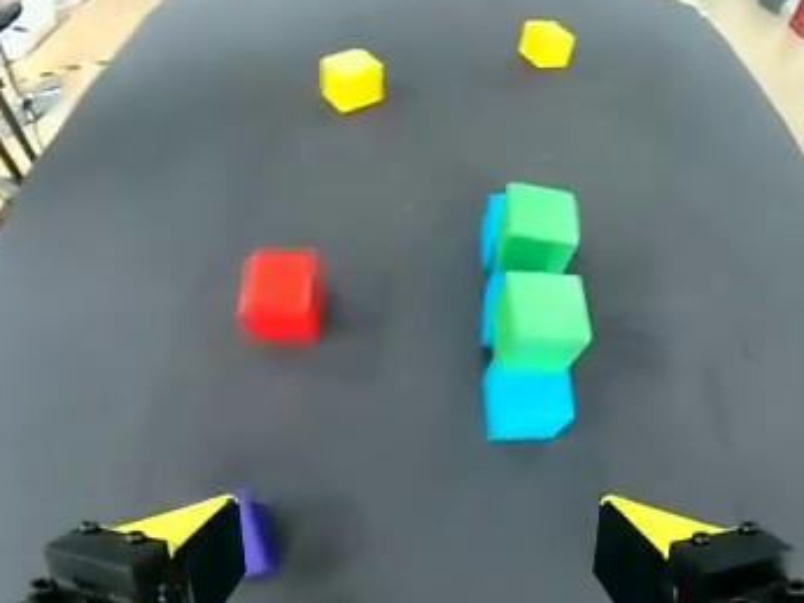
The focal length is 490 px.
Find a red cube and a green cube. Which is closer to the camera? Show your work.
Red cube: pixel (278, 308), depth ≈ 20.1 cm
Green cube: pixel (544, 327), depth ≈ 17.3 cm
Comparison: 17.3 < 20.1
Closer to the camera: green cube
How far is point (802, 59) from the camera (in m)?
2.336
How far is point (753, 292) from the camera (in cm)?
27.0
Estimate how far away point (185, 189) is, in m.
0.262
